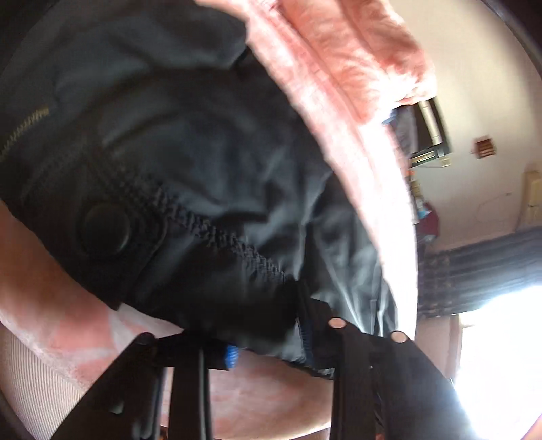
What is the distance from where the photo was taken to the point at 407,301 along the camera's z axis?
2.096 feet

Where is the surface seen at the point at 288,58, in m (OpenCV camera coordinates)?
(0.033, -0.320, 0.289)

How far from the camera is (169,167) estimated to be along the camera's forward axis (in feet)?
0.32

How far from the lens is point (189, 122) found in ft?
0.36

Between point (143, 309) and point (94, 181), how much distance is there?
2.53 inches

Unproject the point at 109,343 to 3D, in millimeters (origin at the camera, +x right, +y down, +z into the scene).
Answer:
(-82, 58, 70)

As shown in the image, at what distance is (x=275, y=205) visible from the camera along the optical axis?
5.63 inches

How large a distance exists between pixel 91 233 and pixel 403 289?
0.76 m

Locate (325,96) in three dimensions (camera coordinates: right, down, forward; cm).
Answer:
(11.6, -28.2, 36.4)

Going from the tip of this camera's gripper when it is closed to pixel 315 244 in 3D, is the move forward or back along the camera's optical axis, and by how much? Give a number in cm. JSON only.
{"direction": "forward", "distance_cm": 3.7}

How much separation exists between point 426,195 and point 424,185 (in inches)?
5.75

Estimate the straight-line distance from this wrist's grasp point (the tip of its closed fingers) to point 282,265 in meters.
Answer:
0.01

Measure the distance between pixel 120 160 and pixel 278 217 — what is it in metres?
0.11

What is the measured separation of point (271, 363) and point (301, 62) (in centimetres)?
50.6

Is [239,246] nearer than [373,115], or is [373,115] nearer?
[239,246]

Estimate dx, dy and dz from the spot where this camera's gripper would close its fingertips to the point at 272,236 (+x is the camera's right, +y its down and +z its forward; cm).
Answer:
(0.1, -3.1, 0.4)

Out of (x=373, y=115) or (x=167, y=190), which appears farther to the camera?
(x=373, y=115)

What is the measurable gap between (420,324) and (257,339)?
269.1cm

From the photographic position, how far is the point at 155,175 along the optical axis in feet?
0.30

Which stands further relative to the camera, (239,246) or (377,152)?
(377,152)

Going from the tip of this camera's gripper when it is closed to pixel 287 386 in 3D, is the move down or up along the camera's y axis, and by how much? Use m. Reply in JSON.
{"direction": "down", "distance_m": 0.105}

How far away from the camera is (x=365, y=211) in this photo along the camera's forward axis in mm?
366

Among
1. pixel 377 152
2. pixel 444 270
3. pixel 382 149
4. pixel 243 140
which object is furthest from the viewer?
pixel 444 270

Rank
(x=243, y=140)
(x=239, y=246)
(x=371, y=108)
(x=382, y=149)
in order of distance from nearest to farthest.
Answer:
(x=239, y=246), (x=243, y=140), (x=371, y=108), (x=382, y=149)

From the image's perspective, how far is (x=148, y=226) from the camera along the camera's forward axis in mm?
83

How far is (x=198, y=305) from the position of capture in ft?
0.30

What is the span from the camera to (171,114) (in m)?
0.10
